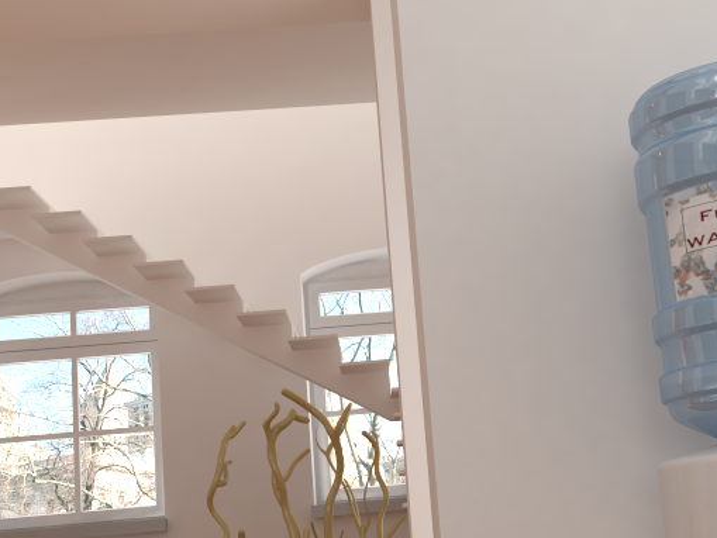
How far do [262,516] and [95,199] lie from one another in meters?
2.50

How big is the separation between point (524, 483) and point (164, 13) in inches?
142

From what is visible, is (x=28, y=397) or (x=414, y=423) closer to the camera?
(x=414, y=423)

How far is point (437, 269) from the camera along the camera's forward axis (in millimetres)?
2236

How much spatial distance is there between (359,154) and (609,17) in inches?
261

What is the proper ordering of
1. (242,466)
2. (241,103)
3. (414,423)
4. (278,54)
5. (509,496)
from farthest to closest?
(242,466), (241,103), (278,54), (414,423), (509,496)

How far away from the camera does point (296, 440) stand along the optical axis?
854cm

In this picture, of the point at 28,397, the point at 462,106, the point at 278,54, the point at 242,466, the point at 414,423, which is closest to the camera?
the point at 462,106

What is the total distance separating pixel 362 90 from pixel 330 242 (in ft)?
5.22

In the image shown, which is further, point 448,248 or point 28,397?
point 28,397

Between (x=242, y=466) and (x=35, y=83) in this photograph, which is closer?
(x=35, y=83)

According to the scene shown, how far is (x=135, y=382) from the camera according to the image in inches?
424

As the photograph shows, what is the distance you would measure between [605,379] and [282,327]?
591cm

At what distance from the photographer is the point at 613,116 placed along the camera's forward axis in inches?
90.0

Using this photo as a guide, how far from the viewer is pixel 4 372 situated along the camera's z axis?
10.8 metres

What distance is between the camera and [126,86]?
23.7 feet

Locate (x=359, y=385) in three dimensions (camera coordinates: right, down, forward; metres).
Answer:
(0.01, 0.74, 7.94)

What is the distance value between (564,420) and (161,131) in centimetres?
716

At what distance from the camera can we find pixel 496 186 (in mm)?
2264

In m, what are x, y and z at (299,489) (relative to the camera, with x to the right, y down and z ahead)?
(-0.39, 1.49, 8.48)

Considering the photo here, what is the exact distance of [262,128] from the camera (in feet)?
29.5

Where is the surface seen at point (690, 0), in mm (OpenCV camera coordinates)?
(631, -510, 2330)

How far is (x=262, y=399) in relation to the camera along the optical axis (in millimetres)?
8602
